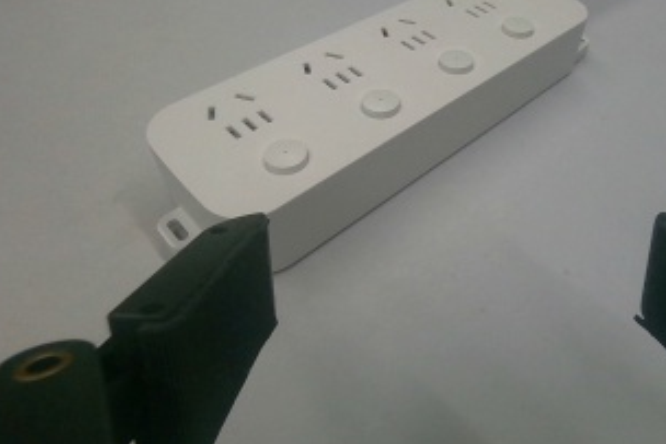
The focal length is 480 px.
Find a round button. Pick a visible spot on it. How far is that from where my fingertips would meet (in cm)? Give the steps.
Where the fingertips would meet: at (442, 235), depth ≈ 11.2 cm
Round button: at (288, 152), depth ≈ 15.8 cm
Forward = object depth − fingertip depth = 15.8 − 11.2 = 4.6 cm
Right of the fingertips ≈ -4.7 cm
Down from the fingertips ≈ -2.5 cm
Total distance = √(forward² + right² + down²) = √(4.6² + (-4.7)² + (-2.5)²) = 7.0 cm
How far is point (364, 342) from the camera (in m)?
0.152
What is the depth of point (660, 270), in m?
0.090
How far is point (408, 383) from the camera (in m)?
0.144
